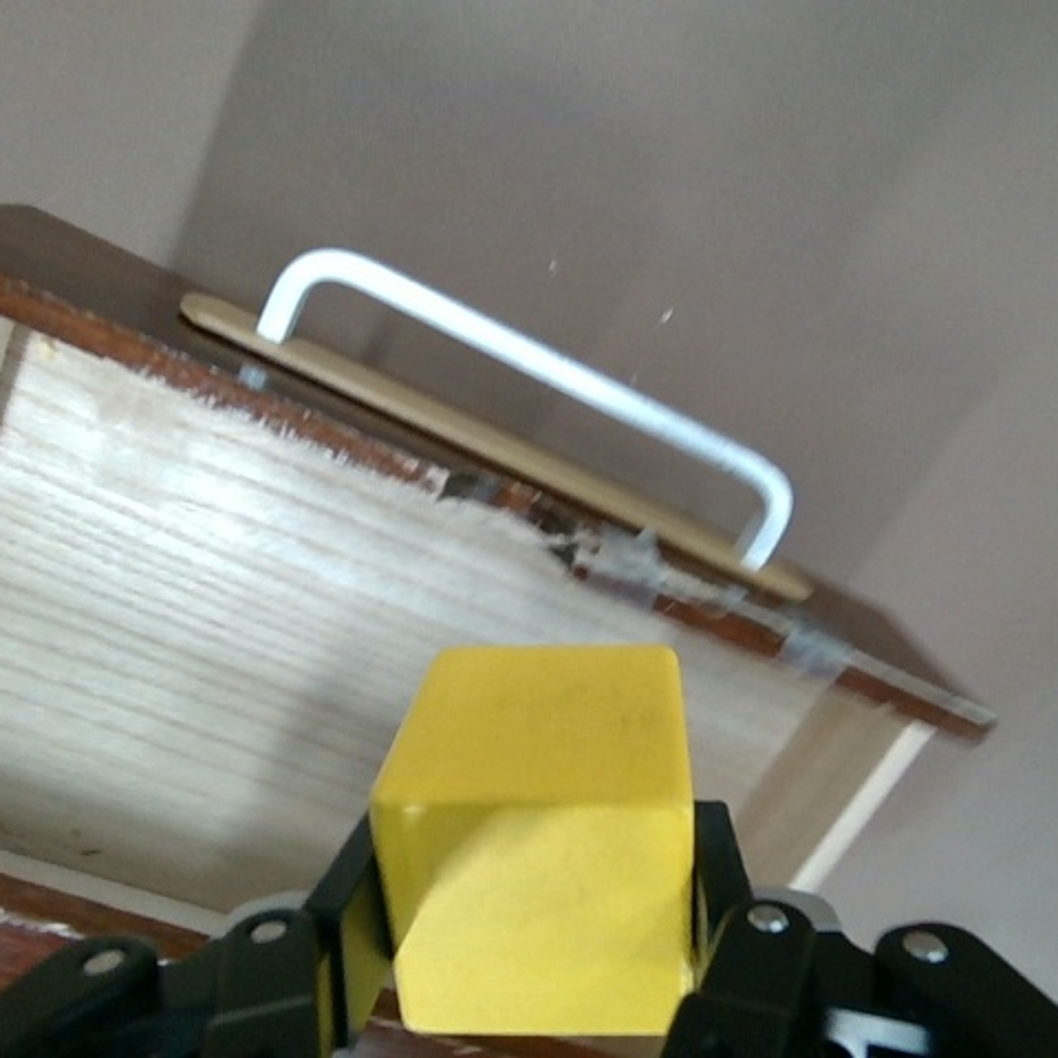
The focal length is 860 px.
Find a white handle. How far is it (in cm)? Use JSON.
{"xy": [318, 265], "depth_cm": 22.7}
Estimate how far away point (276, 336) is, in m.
0.231
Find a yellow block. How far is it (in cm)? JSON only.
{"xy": [534, 787], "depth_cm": 13.0}
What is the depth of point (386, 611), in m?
0.299
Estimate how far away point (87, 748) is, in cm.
30.7
